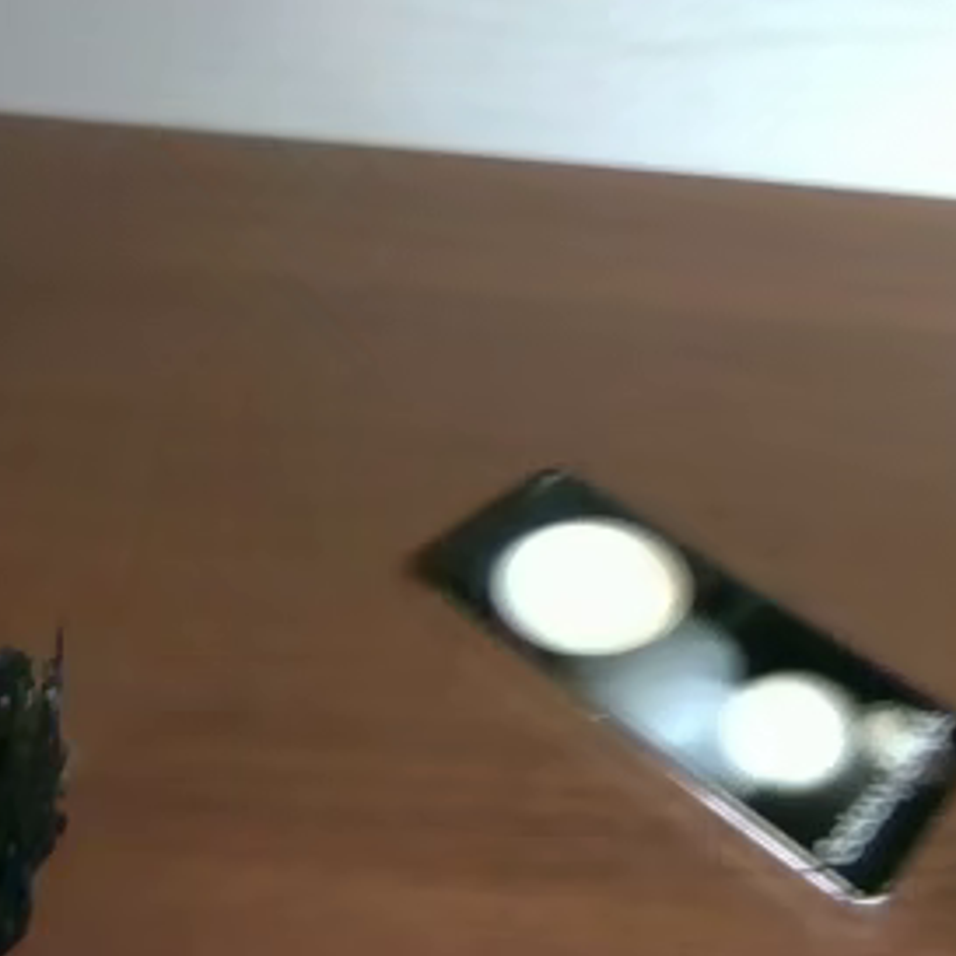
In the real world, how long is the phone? It's about 0.169 m long.
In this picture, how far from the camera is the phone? About 0.309 m from the camera.
